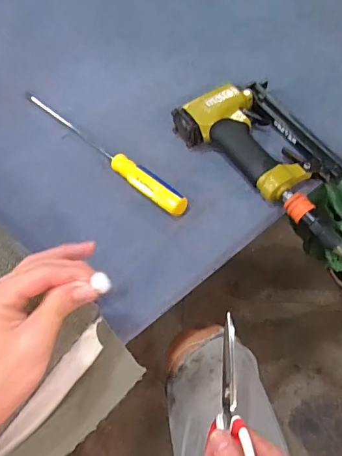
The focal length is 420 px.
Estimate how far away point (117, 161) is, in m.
0.537
